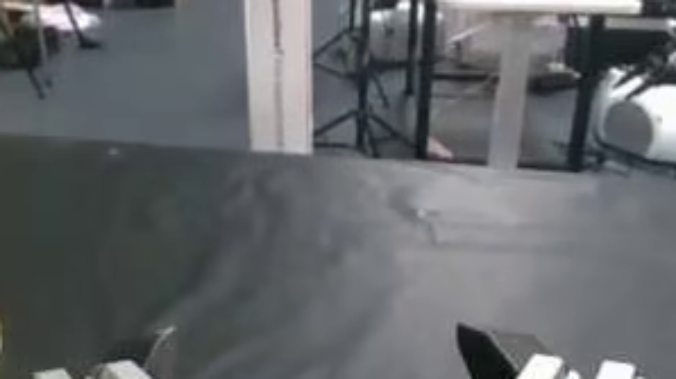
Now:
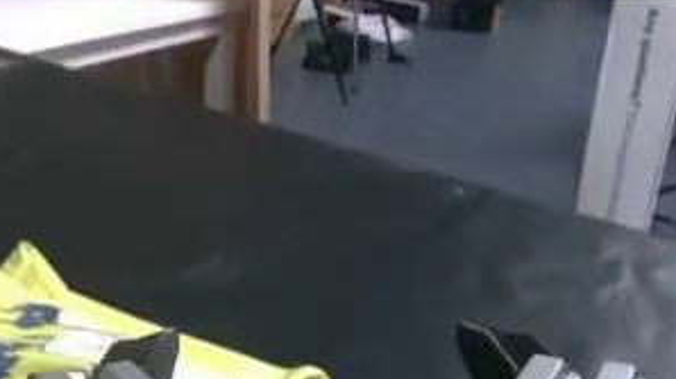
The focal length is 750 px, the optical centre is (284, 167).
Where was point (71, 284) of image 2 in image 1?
out of view
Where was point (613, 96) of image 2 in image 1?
[260, 48]
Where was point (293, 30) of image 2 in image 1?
out of view
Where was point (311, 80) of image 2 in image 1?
[1, 80]
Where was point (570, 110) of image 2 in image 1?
hidden
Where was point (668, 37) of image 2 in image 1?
out of view
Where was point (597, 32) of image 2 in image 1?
out of view
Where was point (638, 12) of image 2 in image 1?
out of view
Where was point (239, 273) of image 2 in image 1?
out of view
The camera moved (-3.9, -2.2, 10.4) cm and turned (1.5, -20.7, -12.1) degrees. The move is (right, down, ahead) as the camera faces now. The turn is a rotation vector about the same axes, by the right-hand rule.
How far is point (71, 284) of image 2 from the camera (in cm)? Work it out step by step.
Same point in image 1: out of view, so can't triangulate
Depth by eye ≈ 43.8 cm
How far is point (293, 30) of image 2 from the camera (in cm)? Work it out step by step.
Same point in image 1: out of view, so can't triangulate
Depth by eye ≈ 475.2 cm
